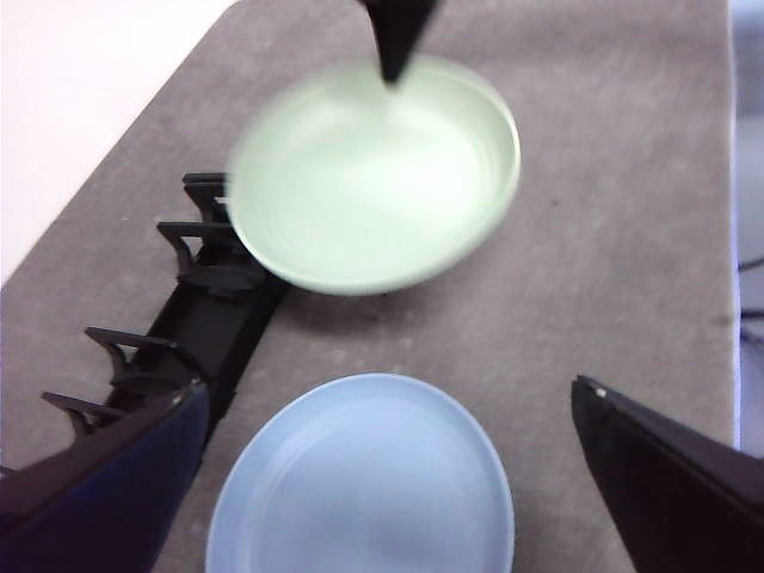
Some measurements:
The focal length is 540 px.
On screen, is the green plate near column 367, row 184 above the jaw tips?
Yes.
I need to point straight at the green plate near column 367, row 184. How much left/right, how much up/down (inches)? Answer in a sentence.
Shift it 0.7 in to the left and 0.2 in up.
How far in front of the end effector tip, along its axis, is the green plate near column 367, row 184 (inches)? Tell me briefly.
11.1 in.
